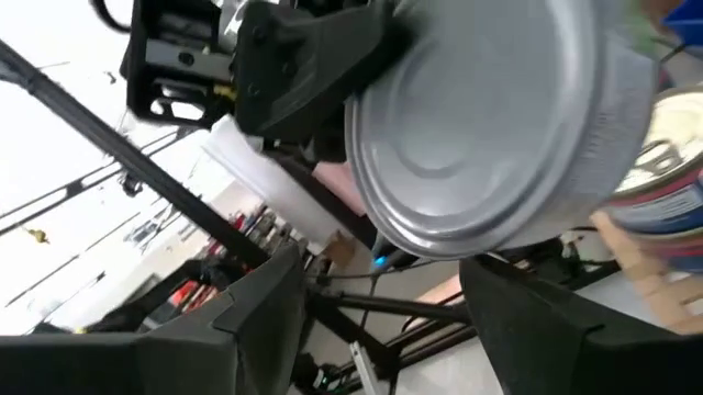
[INFO] L/R of the can at (497, 130) w.r.t. gripper: Right.
[INFO] wrist cam up-down from the gripper's centerline to the can at (497, 130): 1.7 in up.
